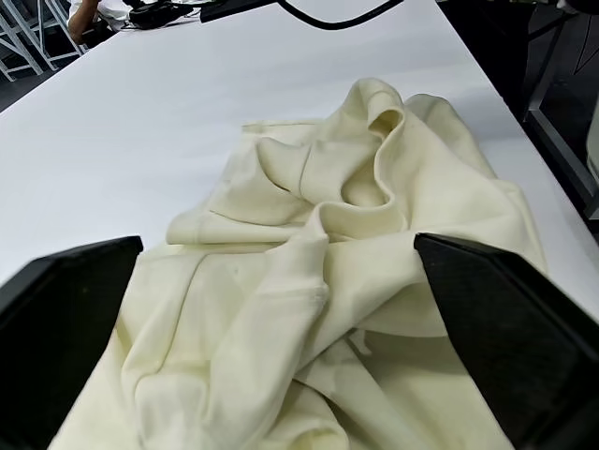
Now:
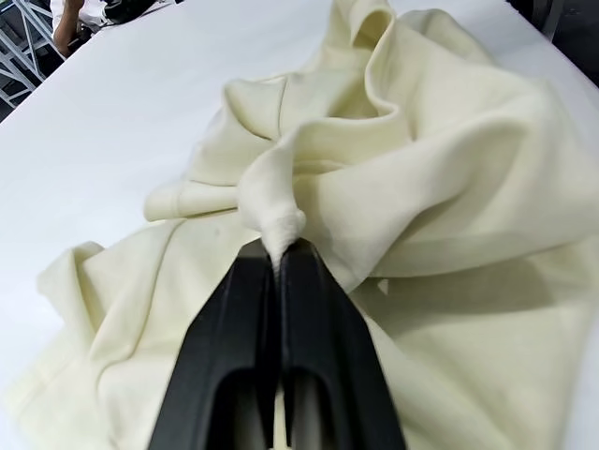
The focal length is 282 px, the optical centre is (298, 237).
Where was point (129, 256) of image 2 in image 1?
[154, 280]
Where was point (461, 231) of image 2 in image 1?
hidden
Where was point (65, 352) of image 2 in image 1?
hidden
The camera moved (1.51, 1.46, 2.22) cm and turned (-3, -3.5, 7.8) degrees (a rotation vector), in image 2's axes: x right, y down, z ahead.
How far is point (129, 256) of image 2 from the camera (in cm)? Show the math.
Same point in image 1: (154, 280)
Lens distortion: small
With the camera's turn undone = (154, 280) rotated by (3, 3.5, -7.8) degrees = (182, 281)
Parallax in x = 182 - 129 = 53 px
Pixels from centre = 182 - 298 = -116 px
Depth = (focal length * move right - pixels from centre * move ahead) / parallax = (282 * 1.51 - (-116) * 2.22) / 53 = (425.82 - (-257.52)) / 53 = 683.34 / 53 = 12.9 cm
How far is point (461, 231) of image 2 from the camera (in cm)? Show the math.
Same point in image 1: hidden, so can't triangulate
Depth ≈ 8.6 cm
